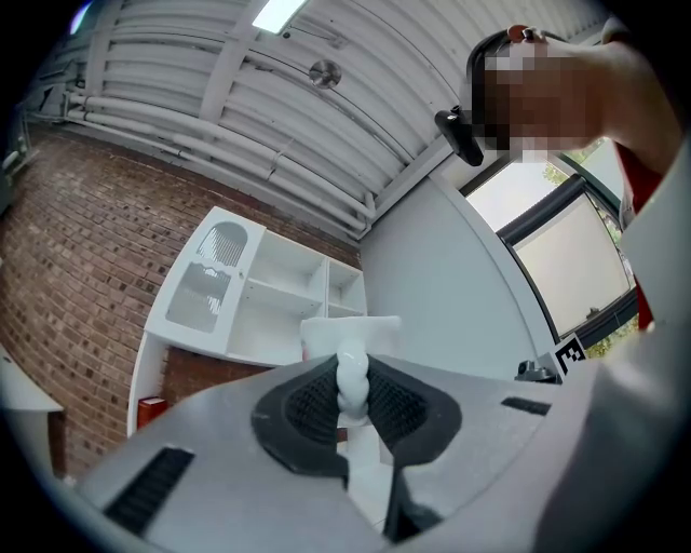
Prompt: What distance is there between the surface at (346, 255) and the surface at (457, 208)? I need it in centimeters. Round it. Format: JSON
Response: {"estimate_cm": 110}

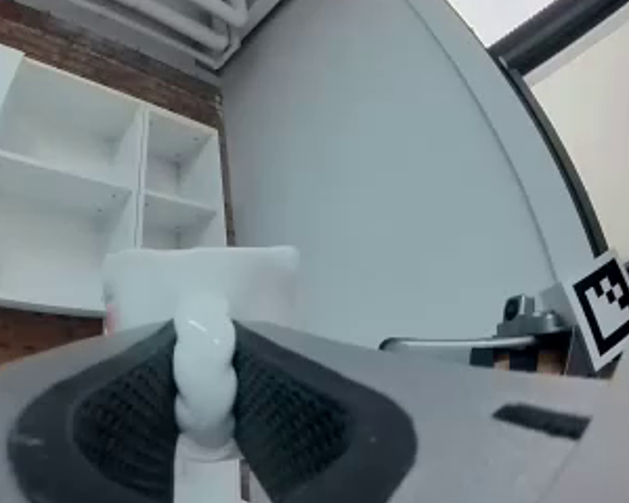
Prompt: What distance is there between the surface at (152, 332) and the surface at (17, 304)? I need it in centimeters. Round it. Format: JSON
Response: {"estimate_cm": 74}

